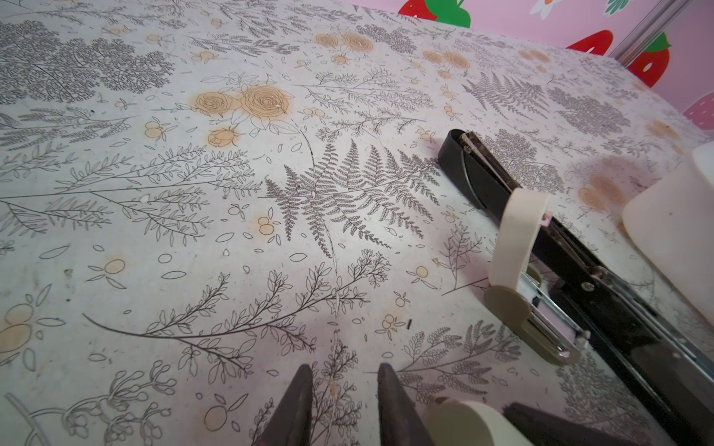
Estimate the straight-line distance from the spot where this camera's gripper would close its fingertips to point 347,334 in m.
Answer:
0.046

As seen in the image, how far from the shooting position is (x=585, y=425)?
0.144m

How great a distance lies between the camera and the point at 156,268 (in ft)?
0.444

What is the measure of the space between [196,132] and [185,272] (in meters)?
0.107

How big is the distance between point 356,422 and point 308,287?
0.068 meters

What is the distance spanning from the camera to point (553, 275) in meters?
0.194

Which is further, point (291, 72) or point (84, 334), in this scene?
point (291, 72)

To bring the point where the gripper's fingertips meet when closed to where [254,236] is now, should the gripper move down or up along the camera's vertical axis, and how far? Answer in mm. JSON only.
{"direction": "up", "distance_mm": 49}

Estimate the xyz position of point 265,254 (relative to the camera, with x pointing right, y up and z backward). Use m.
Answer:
(-0.050, -0.012, -0.152)

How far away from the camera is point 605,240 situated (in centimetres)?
22.9

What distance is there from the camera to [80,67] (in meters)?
0.195

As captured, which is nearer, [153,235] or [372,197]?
[153,235]

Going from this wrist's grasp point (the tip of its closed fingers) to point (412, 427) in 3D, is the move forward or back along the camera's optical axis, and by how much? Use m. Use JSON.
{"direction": "back", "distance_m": 0.031}

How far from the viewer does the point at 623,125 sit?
0.367 metres

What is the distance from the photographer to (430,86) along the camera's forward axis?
0.982 feet

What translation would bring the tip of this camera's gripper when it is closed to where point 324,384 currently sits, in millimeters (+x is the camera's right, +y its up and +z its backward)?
(-11, -20, -31)

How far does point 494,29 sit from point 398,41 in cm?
27.6

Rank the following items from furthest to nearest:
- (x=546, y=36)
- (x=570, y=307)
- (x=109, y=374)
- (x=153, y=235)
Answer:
(x=546, y=36), (x=570, y=307), (x=153, y=235), (x=109, y=374)

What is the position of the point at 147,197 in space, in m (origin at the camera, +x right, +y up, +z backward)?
(-0.123, 0.021, -0.154)

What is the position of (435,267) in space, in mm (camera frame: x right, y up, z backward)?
(62, -22, -174)

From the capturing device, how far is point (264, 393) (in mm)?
119

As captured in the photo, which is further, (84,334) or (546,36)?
(546,36)

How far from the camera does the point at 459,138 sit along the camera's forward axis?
0.211 meters

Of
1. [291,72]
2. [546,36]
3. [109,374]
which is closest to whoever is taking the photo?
[109,374]

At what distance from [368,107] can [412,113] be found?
0.049 m

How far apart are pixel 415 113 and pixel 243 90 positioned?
0.171m

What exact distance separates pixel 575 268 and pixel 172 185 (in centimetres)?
27.2
